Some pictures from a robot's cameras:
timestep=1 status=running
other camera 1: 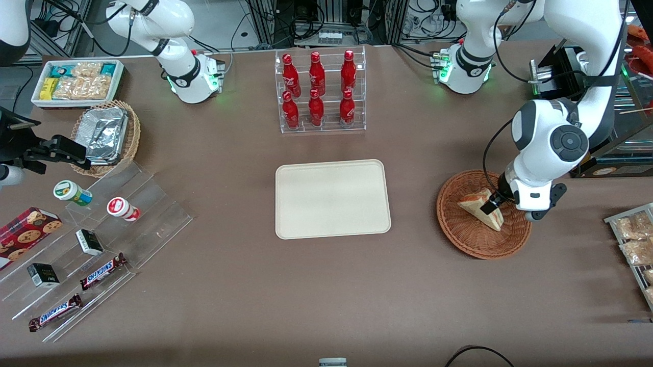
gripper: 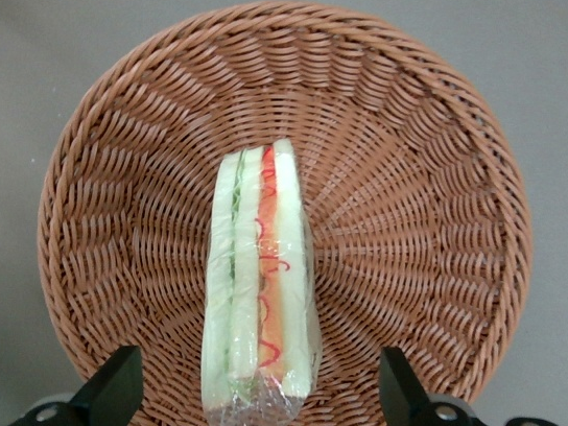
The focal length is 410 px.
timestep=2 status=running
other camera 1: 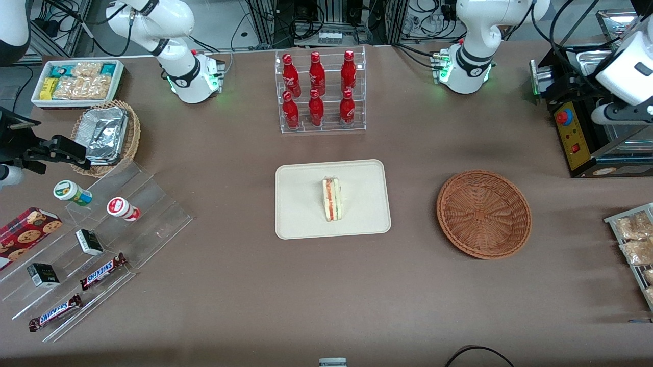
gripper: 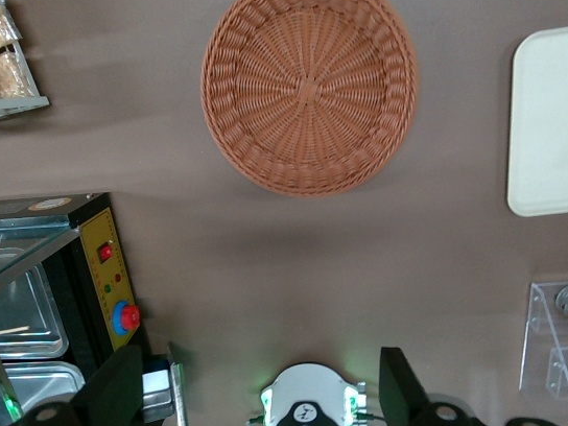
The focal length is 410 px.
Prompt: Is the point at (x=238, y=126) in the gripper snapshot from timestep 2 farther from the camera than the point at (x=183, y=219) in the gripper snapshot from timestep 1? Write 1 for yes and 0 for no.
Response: 1

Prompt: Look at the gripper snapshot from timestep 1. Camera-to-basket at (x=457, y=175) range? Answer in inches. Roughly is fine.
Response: ~10 inches

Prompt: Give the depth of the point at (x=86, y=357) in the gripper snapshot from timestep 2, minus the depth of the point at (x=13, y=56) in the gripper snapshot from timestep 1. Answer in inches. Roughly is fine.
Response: 14 inches

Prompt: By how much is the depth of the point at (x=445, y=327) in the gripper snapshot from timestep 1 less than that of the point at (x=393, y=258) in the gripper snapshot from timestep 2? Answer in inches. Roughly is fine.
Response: 16 inches

